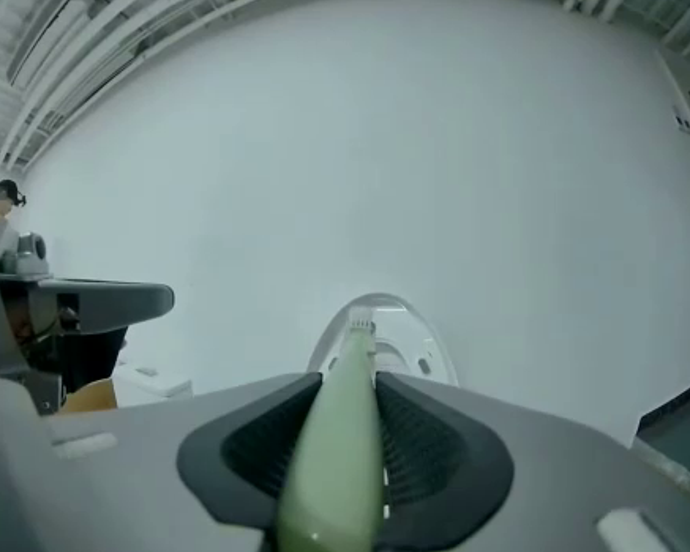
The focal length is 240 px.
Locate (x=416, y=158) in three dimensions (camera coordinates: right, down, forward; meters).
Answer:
(0.231, -0.379, 0.694)

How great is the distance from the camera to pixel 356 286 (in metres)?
0.715

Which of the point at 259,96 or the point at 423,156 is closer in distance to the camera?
the point at 423,156

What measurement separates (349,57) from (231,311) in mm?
1109

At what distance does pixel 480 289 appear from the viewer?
0.648 meters

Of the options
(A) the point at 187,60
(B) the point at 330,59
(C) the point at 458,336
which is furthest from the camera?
(A) the point at 187,60

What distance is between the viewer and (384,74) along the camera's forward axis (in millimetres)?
720

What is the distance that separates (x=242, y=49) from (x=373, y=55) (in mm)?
710

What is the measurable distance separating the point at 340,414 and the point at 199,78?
1554mm

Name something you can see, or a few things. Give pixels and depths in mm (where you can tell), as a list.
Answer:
- brush handle (333, 473)
- lid (384, 325): 638 mm

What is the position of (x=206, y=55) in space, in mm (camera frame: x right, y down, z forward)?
(-795, -1211, 896)

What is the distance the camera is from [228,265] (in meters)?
0.804

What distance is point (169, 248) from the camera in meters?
0.864

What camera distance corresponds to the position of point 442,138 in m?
0.679

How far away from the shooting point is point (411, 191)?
0.694 meters

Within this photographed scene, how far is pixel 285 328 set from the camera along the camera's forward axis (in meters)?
0.754

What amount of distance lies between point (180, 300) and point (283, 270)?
475mm

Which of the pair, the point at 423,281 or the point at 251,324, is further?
the point at 251,324
